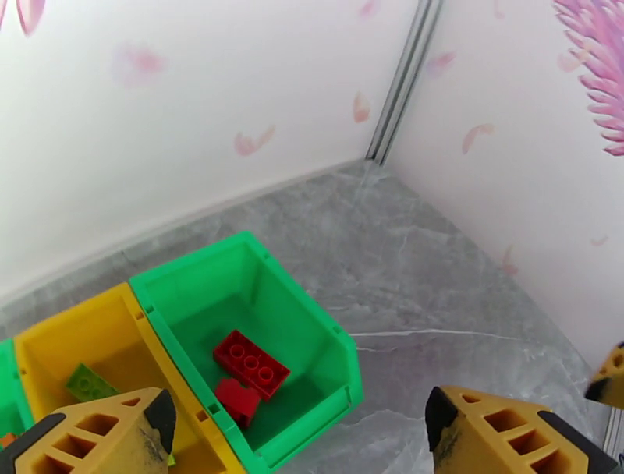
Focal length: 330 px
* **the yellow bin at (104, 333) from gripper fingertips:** 22.6 centimetres
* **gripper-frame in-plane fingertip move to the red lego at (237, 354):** 5.9 centimetres to the left / 12.8 centimetres down
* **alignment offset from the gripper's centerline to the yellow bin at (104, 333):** 17.2 centimetres to the left / 8.9 centimetres down
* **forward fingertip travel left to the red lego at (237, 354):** 14.4 centimetres
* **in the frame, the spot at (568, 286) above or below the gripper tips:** above
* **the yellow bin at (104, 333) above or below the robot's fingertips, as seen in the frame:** above
